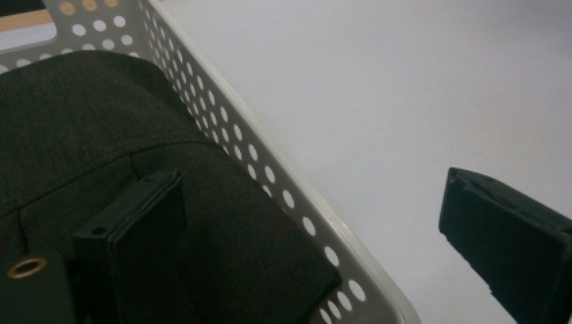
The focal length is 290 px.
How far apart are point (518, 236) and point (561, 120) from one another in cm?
30.3

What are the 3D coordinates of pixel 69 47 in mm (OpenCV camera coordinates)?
(-169, -89, 227)

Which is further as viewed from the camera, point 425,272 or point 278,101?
point 278,101

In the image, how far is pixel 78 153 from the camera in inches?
5.47

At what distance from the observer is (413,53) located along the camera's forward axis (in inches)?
12.93

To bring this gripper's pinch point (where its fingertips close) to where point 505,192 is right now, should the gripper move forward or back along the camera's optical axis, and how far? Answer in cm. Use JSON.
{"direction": "back", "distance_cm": 4.0}

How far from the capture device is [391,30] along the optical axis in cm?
35.6

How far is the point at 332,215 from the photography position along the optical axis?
0.368ft

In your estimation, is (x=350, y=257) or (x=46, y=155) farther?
(x=46, y=155)

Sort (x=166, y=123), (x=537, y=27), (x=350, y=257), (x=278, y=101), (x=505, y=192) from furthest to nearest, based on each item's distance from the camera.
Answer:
(x=537, y=27) > (x=278, y=101) > (x=166, y=123) > (x=350, y=257) > (x=505, y=192)

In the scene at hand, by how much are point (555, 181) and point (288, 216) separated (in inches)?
9.50

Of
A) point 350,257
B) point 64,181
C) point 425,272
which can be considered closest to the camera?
point 350,257

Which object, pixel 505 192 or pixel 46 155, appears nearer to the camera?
pixel 505 192

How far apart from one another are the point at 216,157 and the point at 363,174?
0.125m

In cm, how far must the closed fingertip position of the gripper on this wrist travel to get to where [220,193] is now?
4.2

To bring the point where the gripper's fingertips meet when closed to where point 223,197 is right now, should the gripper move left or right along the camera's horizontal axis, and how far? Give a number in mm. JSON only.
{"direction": "left", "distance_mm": 37}

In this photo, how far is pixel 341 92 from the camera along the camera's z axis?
28.2 centimetres

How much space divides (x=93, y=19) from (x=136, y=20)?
1.19 inches

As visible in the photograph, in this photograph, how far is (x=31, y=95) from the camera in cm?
16.7

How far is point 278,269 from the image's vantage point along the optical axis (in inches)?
4.38

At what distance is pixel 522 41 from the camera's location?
359 mm

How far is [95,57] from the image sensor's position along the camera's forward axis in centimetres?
19.5

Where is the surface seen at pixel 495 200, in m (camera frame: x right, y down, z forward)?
(0.052, 0.009, 0.072)

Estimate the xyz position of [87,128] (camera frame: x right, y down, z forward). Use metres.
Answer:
(-0.102, -0.017, 0.148)

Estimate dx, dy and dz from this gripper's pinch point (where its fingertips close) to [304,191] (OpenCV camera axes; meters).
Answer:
(-0.002, 0.004, 0.005)

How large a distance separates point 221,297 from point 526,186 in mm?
248

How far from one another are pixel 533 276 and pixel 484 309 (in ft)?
0.470
